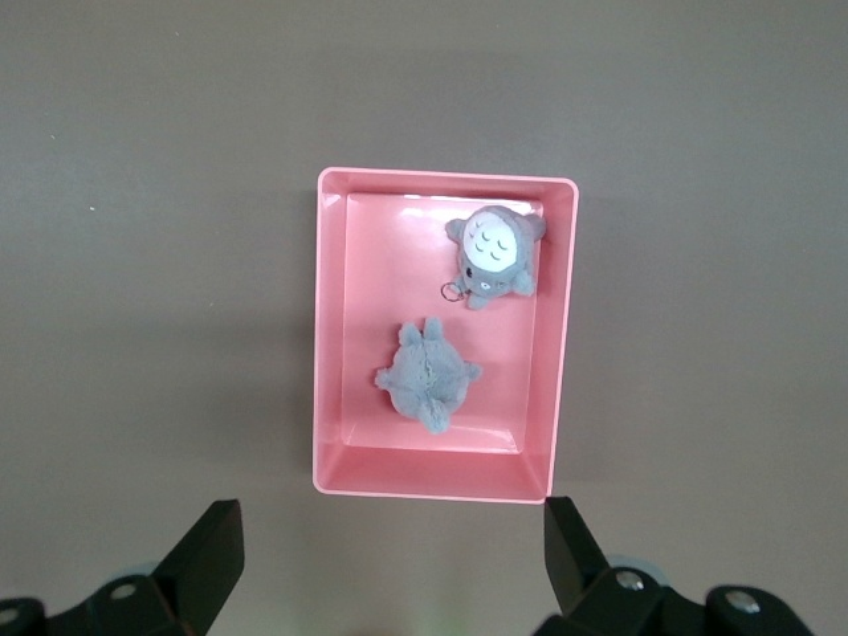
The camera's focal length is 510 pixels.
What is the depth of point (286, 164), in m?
0.565
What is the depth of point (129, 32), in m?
0.547
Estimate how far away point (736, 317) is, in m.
0.582
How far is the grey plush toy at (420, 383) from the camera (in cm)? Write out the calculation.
True size ≈ 9.2 cm
Opposite edges: (402, 414), (447, 341)
Size in the image = √((447 − 402)² + (414 − 341)²) = 86 px
Depth = focal length × true size ÷ size in the image = 510 × 9.2 ÷ 86 = 54.6 cm
